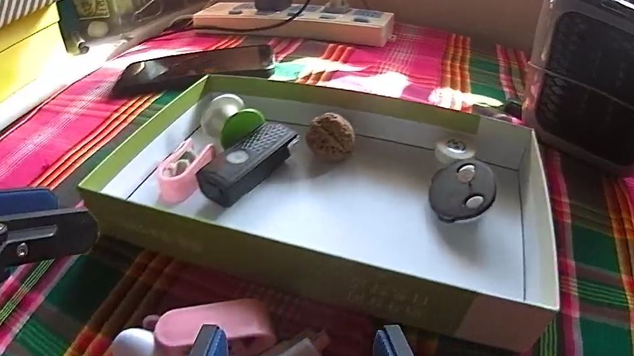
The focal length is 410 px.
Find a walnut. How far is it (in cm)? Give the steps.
Position in the image: (330, 135)
Edges: (310, 124), (351, 152)
Span in pixels = √((351 - 310)² + (152 - 124)²) = 50 px
Actual span ≈ 3.1 cm
Depth = focal length · actual span / span in pixels = 410 · 3.1 / 50 = 25.4 cm
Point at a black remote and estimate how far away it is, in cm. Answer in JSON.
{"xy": [248, 163], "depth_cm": 23.0}
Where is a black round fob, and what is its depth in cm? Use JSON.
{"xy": [463, 190], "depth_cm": 21.7}
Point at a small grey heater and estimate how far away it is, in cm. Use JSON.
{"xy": [603, 80], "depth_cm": 21.5}
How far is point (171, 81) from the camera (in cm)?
35.6
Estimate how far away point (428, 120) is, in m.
0.255
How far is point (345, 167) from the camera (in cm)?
25.9
